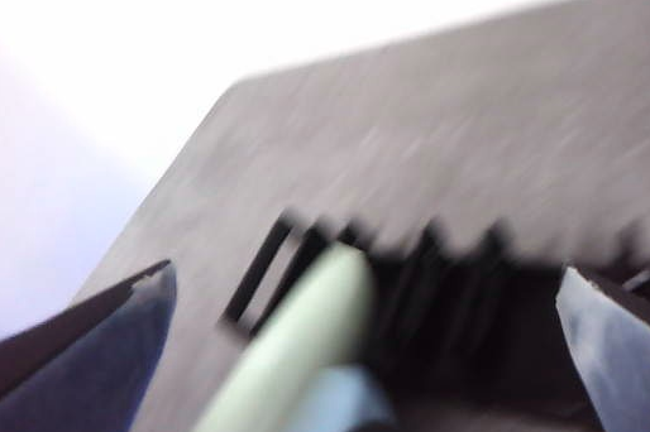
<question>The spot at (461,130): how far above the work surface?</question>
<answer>about 0 in</answer>
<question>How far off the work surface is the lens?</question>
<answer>about 16 in</answer>
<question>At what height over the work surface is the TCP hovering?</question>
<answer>about 12 in</answer>
